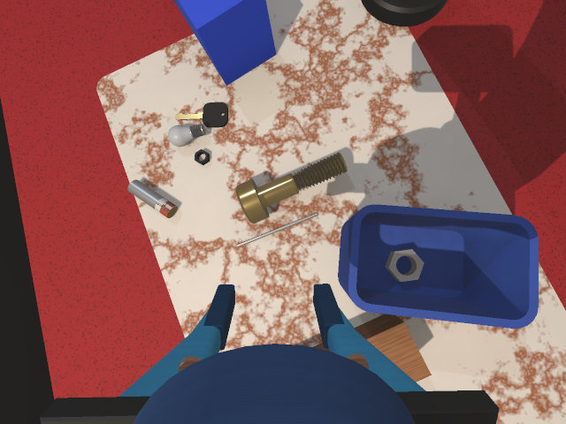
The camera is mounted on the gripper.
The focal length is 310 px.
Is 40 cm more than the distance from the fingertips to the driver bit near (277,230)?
yes

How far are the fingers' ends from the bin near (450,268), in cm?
20.0 cm

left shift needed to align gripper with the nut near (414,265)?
no

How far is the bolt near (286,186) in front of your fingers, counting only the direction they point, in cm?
13.9 cm

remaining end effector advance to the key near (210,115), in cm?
20.0 cm

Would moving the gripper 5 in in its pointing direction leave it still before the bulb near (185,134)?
yes

